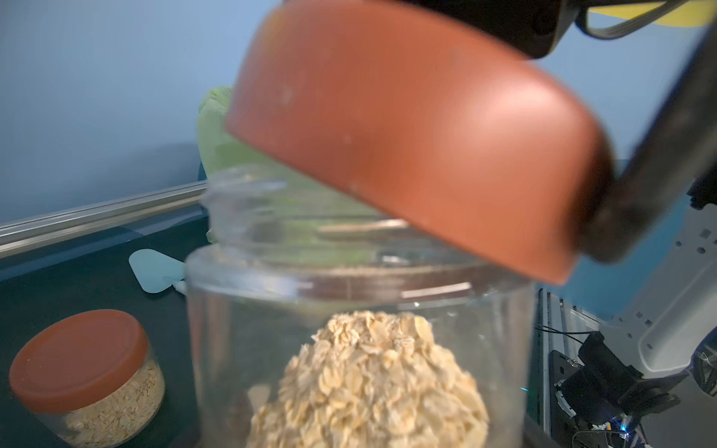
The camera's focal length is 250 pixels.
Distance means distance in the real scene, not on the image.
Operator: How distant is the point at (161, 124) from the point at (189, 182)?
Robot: 107 mm
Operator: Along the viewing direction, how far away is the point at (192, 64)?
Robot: 425 mm
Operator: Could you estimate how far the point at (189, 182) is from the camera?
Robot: 504 mm
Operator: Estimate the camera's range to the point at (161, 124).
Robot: 426 mm
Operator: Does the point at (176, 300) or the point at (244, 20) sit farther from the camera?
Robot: the point at (244, 20)
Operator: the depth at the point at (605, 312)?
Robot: 621 mm
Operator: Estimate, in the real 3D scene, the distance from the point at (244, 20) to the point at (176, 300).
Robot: 471 mm
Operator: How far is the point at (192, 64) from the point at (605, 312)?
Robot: 1022 mm
